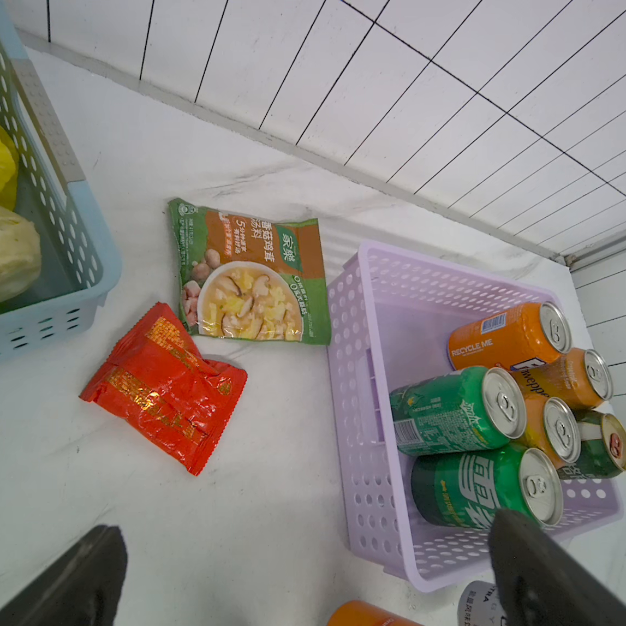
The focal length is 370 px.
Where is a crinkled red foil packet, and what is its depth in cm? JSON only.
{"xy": [175, 392], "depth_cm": 26.5}
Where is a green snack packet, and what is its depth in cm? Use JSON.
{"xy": [251, 262], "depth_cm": 34.0}
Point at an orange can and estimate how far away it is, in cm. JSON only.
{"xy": [517, 339], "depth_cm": 38.0}
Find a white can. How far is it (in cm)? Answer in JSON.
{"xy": [481, 615], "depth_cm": 28.4}
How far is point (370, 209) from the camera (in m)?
0.477
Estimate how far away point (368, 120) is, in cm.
43.4
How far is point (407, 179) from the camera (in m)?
0.524
